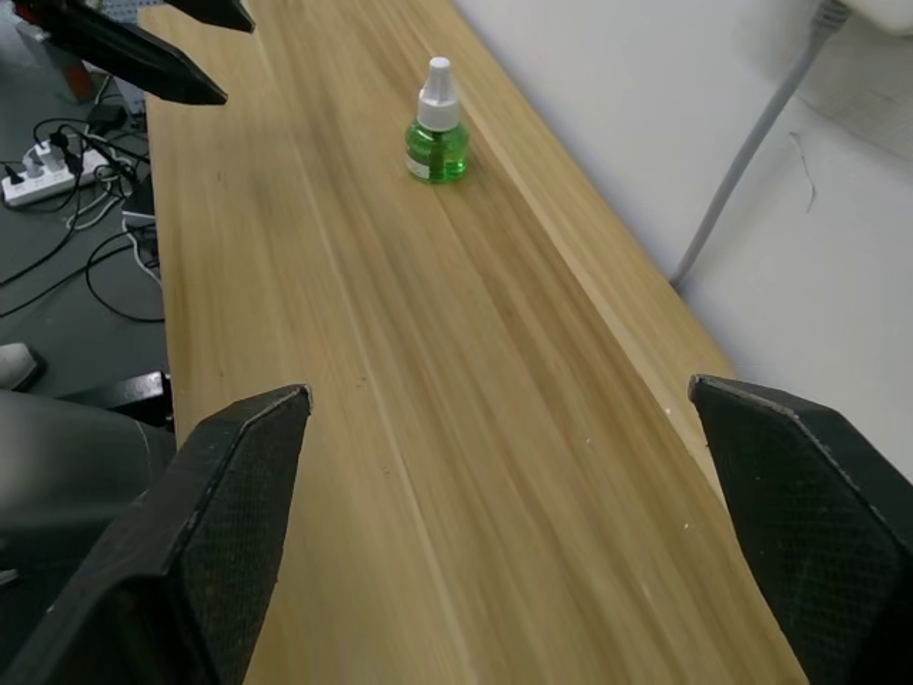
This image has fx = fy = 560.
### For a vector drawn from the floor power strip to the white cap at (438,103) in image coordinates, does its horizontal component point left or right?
Right.

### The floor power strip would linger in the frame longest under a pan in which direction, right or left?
Left.

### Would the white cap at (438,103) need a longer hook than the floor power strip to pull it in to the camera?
No.

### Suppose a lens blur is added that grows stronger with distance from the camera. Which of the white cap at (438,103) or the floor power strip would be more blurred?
The floor power strip.

